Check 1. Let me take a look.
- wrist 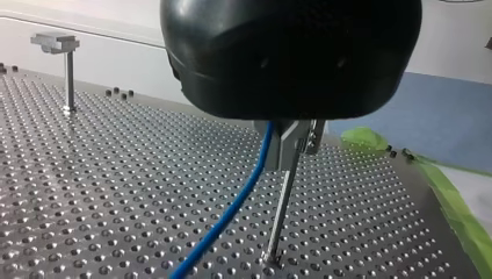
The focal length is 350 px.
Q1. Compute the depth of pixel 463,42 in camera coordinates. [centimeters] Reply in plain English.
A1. Around 118 centimetres.

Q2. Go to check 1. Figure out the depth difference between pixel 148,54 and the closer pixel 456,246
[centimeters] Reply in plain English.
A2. Something like 74 centimetres.

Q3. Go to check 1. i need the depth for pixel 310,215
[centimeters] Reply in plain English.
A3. I'd say 38 centimetres.

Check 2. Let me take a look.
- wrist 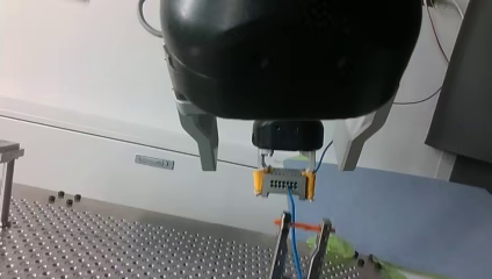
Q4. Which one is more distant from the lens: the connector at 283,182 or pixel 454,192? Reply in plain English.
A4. Pixel 454,192 lies farther out.

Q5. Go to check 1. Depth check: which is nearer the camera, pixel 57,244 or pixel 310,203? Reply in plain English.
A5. Closer: pixel 57,244

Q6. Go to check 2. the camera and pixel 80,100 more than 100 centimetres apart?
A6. Yes.

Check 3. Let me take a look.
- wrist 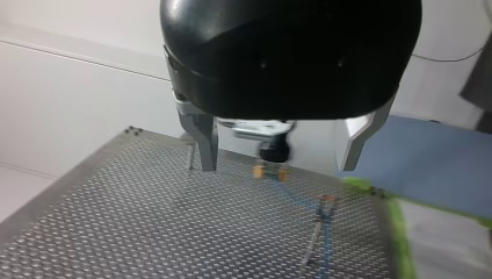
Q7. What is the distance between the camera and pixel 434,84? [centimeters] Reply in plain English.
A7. Around 155 centimetres.

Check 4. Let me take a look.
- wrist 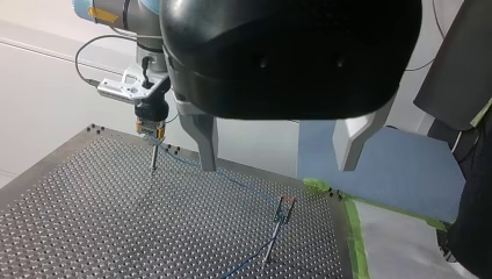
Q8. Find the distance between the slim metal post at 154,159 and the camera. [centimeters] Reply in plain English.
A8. 96 centimetres or so.

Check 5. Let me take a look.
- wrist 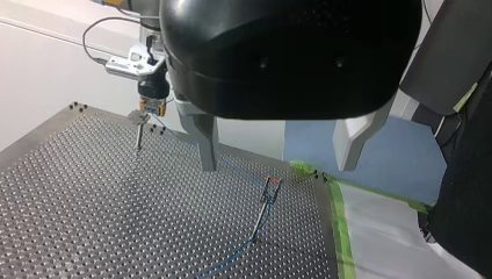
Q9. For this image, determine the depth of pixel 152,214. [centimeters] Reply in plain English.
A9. Roughly 76 centimetres from the viewpoint.

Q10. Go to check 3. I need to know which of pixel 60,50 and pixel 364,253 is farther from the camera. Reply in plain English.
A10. I think pixel 60,50.

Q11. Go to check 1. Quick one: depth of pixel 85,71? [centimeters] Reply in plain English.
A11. Pixel 85,71 sits about 117 centimetres away.

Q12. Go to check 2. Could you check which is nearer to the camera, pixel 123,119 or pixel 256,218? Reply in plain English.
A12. It's pixel 256,218.

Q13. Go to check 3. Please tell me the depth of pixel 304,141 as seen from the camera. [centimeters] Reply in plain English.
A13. Close to 154 centimetres.

